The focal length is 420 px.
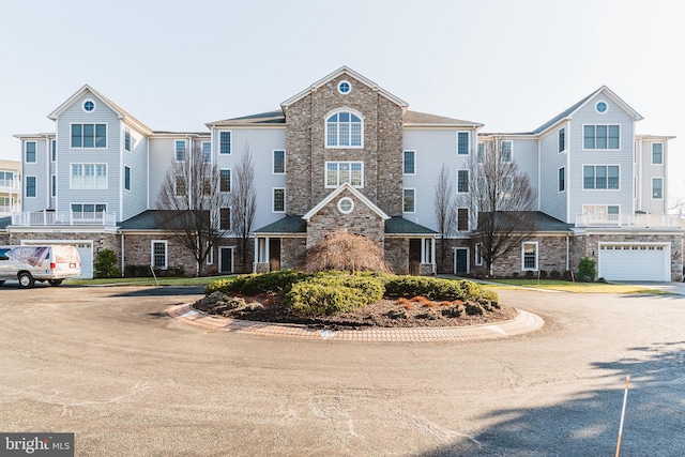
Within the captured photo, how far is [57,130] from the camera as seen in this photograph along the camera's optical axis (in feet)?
104

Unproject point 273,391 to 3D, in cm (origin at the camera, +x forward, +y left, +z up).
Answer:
(652, 106, -250)

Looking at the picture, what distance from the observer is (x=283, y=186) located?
33.6m

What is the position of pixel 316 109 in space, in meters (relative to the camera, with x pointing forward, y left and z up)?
(31.77, 1.96, 8.88)

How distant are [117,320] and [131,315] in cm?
88

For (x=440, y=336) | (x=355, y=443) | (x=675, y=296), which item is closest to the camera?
(x=355, y=443)

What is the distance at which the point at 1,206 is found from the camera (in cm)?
5419

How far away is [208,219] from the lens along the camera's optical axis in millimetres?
31047

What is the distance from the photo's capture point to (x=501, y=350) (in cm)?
912

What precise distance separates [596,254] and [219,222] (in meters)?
27.4

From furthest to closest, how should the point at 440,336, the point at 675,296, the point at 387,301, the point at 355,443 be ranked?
1. the point at 675,296
2. the point at 387,301
3. the point at 440,336
4. the point at 355,443

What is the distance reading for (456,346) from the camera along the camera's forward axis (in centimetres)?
944

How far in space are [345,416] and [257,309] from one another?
6569 millimetres

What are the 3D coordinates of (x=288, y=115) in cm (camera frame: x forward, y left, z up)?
(3247, 413, 867)

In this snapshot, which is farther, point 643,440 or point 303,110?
point 303,110

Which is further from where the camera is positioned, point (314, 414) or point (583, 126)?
point (583, 126)

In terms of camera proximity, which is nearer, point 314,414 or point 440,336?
point 314,414

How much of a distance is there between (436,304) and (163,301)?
10375 millimetres

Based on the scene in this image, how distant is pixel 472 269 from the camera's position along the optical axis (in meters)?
33.2

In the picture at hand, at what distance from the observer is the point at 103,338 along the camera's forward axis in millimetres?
9945

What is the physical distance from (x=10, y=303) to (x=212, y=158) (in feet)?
63.8

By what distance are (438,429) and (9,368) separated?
748 cm

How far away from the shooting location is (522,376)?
24.3 feet
